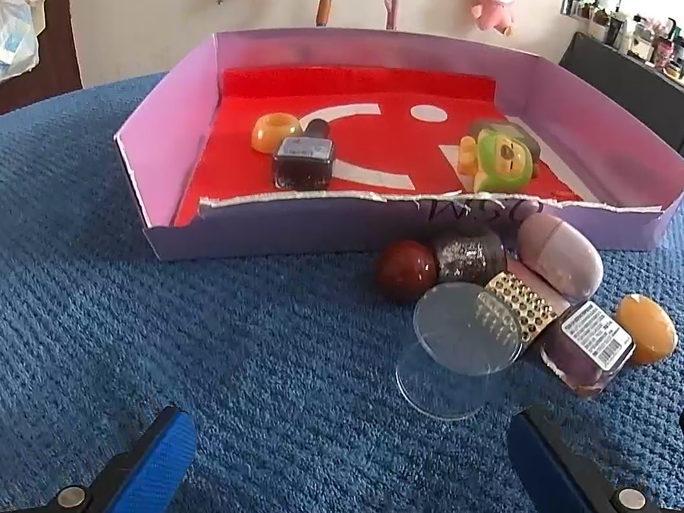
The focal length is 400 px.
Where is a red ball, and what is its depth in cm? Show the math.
Pixel: (408, 270)
Endpoints: (379, 291), (430, 248)
Apparent span = sqrt((430 - 379)**2 + (291 - 248)**2) = 67 px
Physical span ~ 2.8 cm
Depth = focal length * physical span / apparent span = 400 * 2.8 / 67 = 16.7 cm
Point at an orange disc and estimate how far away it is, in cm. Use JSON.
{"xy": [646, 328], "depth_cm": 15.2}
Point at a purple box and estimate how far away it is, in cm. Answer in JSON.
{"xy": [249, 241], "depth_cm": 17.3}
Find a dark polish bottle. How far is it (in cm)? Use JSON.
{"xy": [304, 160], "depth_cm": 20.9}
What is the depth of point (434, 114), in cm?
31.4
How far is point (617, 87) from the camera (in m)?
0.997
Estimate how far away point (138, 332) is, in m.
0.153
